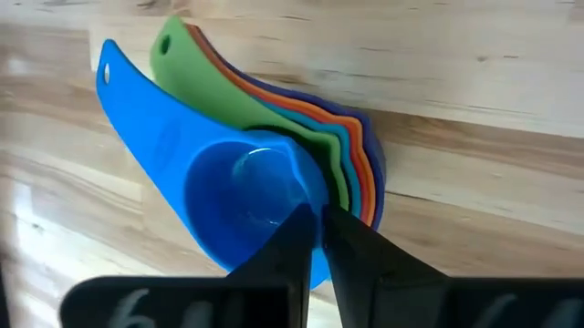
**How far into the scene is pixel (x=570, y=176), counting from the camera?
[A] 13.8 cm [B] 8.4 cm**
A

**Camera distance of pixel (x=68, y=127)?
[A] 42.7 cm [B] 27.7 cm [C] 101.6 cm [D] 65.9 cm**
B

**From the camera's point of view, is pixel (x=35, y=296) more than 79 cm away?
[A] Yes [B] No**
B

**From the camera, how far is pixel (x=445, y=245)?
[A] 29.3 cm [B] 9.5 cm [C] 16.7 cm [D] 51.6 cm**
C

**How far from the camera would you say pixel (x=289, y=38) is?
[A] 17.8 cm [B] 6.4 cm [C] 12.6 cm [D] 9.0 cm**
A

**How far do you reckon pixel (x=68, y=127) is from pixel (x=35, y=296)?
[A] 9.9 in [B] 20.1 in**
A

